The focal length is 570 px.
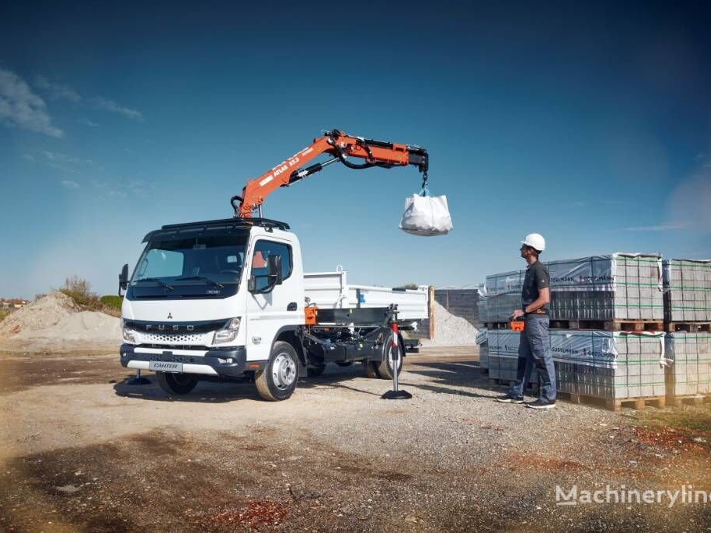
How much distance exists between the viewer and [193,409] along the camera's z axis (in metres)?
7.70

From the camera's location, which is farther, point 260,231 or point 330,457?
point 260,231

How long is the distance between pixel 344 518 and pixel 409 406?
14.2 ft

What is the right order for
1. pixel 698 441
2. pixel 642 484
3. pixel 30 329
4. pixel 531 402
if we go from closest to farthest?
1. pixel 642 484
2. pixel 698 441
3. pixel 531 402
4. pixel 30 329

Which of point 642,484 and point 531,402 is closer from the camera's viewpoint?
point 642,484

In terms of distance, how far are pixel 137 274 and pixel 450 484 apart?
5723mm

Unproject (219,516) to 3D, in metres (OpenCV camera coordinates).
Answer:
(-0.91, 1.67, 3.80)

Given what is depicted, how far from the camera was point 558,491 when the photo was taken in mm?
4353

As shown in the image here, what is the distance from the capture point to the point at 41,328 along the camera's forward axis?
24036 mm

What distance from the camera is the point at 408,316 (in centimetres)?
1155

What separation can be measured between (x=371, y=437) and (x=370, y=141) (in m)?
7.43

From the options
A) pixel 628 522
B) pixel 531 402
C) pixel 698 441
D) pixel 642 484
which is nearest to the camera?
pixel 628 522

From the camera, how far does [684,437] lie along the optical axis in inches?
240

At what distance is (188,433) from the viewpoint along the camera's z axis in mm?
6233

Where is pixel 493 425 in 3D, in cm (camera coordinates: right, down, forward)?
(162, 186, 667)

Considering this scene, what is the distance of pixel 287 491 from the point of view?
4335 mm

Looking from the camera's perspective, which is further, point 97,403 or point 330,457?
point 97,403

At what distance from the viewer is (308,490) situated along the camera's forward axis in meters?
4.36

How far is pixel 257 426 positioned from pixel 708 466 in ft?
14.8

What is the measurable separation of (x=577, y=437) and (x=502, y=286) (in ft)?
13.9

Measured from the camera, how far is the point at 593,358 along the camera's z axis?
8081 mm

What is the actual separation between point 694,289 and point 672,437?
3.41 meters

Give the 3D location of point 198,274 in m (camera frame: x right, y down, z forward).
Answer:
(-2.20, 0.12, 7.97)
